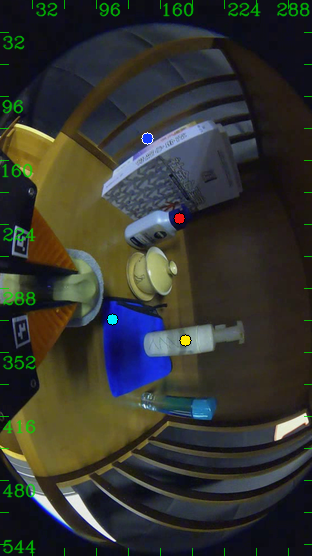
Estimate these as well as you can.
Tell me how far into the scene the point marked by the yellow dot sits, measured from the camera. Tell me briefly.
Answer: Estimated at 10.4 in.
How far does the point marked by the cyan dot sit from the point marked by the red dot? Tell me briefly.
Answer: Roughly 7.8 in.
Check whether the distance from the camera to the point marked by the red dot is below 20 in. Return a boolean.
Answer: true
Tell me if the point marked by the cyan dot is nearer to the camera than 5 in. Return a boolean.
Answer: false
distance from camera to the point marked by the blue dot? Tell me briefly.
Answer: About 11.0 in.
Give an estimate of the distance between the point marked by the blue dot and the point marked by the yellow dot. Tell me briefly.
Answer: That's roughly 14.8 in.
